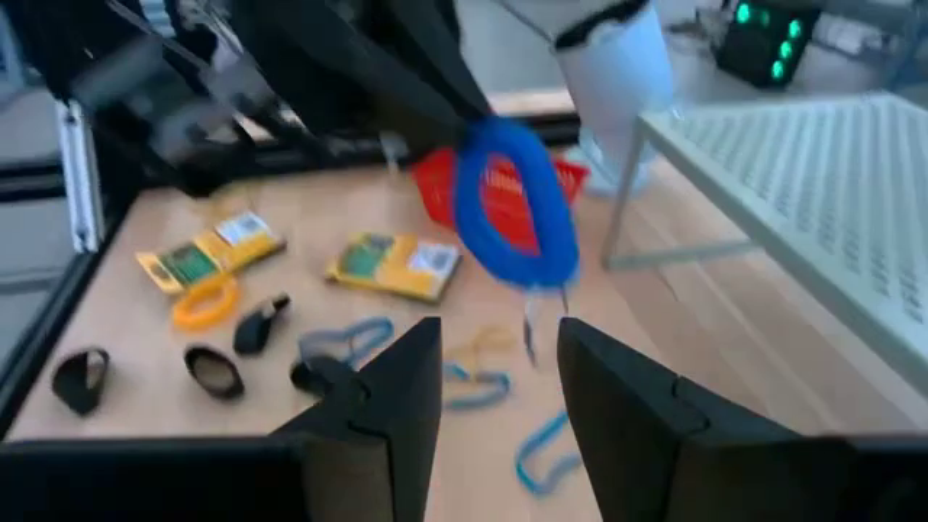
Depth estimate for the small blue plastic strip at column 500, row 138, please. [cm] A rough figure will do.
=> 14
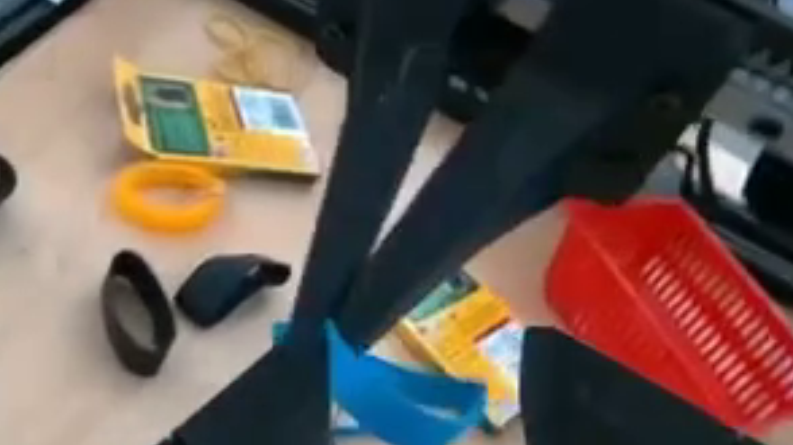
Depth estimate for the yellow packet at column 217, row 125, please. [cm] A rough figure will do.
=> 48
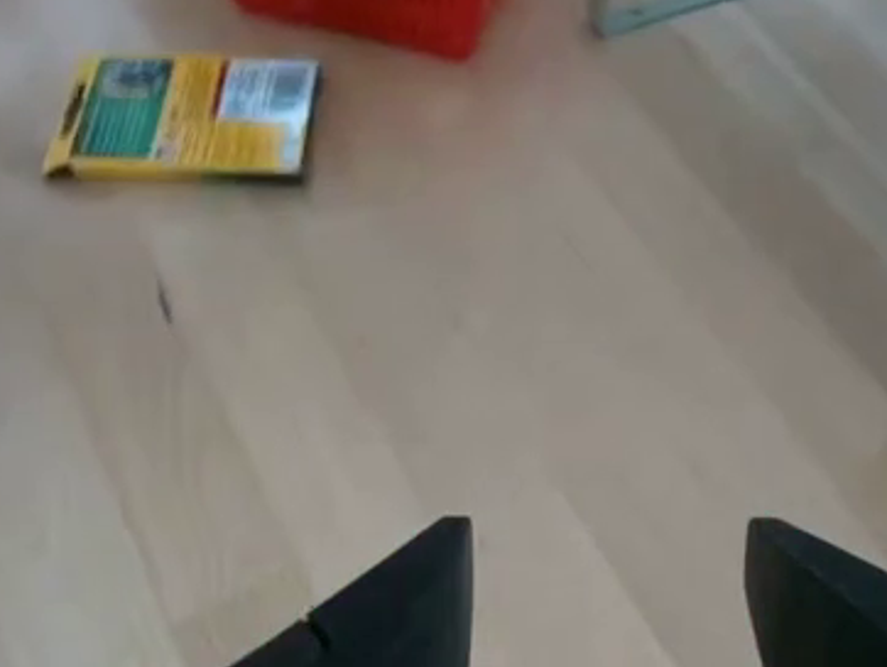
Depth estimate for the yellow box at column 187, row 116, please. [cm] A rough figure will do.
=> 35
